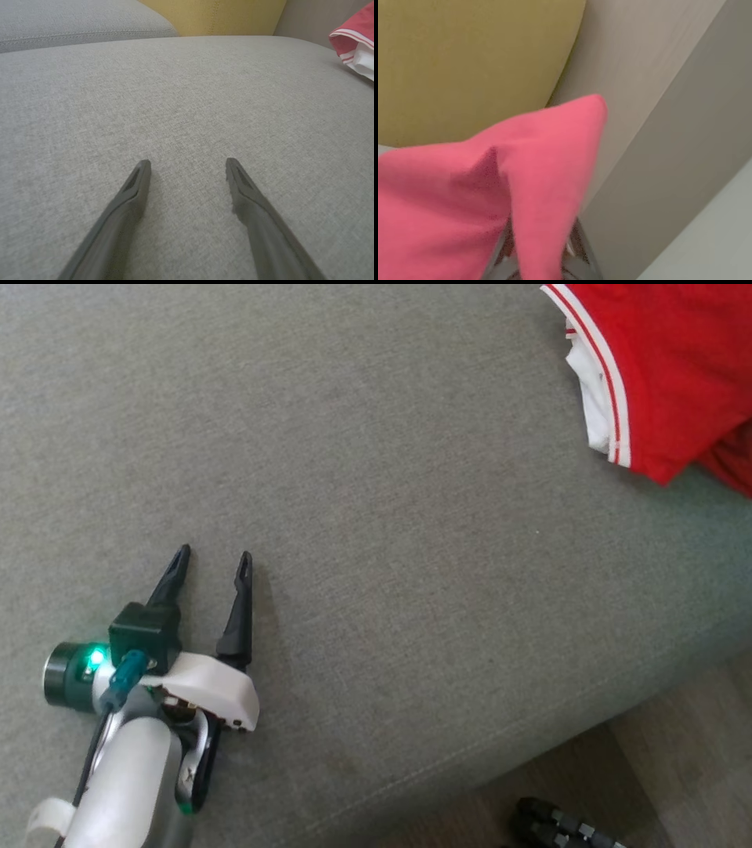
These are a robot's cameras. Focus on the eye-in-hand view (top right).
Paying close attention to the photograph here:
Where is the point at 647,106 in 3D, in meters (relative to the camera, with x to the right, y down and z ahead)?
(0.095, -0.037, 0.413)

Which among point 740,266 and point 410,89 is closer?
point 410,89

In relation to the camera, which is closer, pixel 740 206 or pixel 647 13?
pixel 647 13

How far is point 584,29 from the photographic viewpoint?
544 mm

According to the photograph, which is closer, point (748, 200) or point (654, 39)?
point (654, 39)

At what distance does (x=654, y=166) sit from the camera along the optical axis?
0.468 meters

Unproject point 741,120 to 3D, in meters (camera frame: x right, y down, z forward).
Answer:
(0.237, -0.024, 0.481)

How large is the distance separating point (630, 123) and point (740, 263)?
0.290m

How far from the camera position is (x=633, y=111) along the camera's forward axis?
1.412ft

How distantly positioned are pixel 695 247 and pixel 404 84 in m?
0.522

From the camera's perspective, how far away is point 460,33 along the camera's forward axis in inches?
17.23

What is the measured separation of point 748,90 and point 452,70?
14.87 inches

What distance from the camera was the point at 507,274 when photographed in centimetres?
7.2

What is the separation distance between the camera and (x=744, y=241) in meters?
0.517

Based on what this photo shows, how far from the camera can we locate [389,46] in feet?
1.368

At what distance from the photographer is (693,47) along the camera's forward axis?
380mm

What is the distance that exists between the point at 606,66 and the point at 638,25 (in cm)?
6.5

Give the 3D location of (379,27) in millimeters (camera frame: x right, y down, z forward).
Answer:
(-220, -134, 405)

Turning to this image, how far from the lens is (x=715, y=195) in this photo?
1.882ft

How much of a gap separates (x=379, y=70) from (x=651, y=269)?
0.565m

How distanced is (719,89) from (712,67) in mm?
39

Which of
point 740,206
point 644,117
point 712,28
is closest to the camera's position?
point 712,28

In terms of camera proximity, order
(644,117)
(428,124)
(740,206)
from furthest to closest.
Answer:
(740,206)
(428,124)
(644,117)
